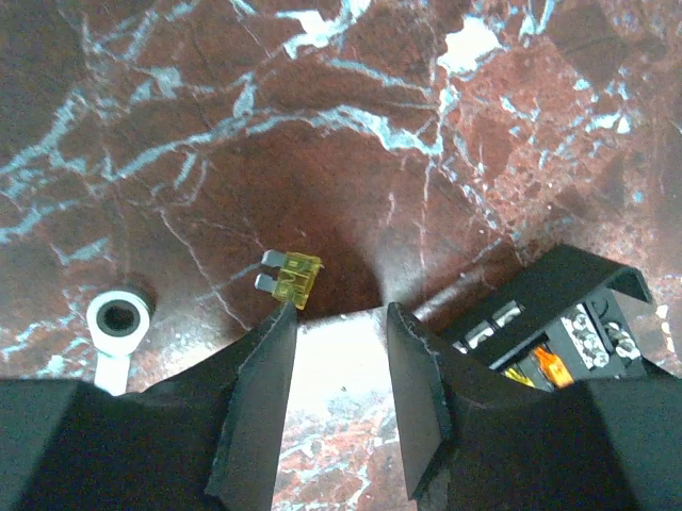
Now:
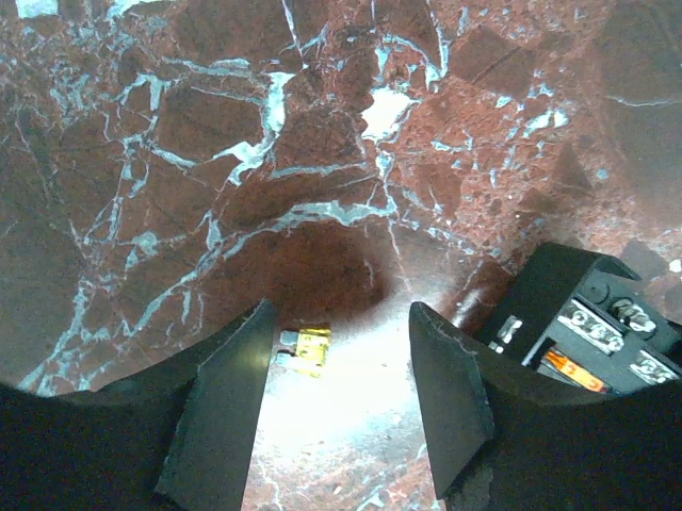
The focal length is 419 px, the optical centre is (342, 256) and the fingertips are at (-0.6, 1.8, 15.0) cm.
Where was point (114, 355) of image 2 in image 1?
[82, 195]
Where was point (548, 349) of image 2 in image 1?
[539, 345]
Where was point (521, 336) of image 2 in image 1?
[517, 325]
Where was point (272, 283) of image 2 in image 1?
[288, 181]
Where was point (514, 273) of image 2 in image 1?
[524, 263]
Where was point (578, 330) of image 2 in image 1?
[572, 335]
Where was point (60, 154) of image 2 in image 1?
out of view
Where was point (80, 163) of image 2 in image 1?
out of view
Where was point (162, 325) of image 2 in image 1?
[150, 181]
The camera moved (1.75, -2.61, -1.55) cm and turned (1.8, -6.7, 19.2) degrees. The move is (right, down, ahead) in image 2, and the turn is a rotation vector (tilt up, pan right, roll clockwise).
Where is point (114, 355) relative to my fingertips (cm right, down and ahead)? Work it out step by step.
Match in image 1: (82, 195)
Lens distortion: small
Corrected for the turn = (82, 195) rotated by (-1.8, 6.7, -19.2) degrees = (142, 287)
Shift in y = 287 − 355 = -68 px
Pixels from centre = 287 − 256 = 31 px
Depth = (focal length × move down − pixels from centre × move ahead) / shift = (419 × (-2.61) − 31 × (-1.55)) / (-68) = (-1093.59 − (-48.05)) / (-68) = -1045.54 / (-68) = 15.4 cm
Right of the camera = (x − centre x) × depth / focal length = (114 − 342) × 15.4 / 419 = -8.4 cm
Down from the camera = (y − centre y) × depth / focal length = (355 − 256) × 15.4 / 419 = 3.6 cm
From the fingertips = (right, down, depth) − fingertips = (-8.4, 3.6, 15.4) − (-0.6, 1.8, 15.0) = (-7.8, 1.8, 0.4) cm
If I closed now, would that point be between the fingertips? no
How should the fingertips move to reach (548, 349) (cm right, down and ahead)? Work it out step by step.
Match in image 1: (539, 345)
Lens distortion: small
Corrected for the turn = (539, 345) rotated by (-1.8, 6.7, -19.2) degrees = (626, 282)
Shift in x = 626 − 548 = 78 px
Pixels from centre = 626 − 342 = 284 px
Depth = (focal length × move right − pixels from centre × move ahead) / shift = (419 × 1.75 − 284 × (-1.55)) / 78 = (733.25 − (-440.2)) / 78 = 1173.45 / 78 = 15.0 cm
Right of the camera = (x − centre x) × depth / focal length = (548 − 342) × 15.0 / 419 = 7.4 cm
Down from the camera = (y − centre y) × depth / focal length = (349 − 256) × 15.0 / 419 = 3.3 cm
From the fingertips = (right, down, depth) − fingertips = (7.4, 3.3, 15.0) − (-0.6, 1.8, 15.0) = (8.0, 1.5, 0.0) cm
If I closed now, would that point be between the fingertips? no
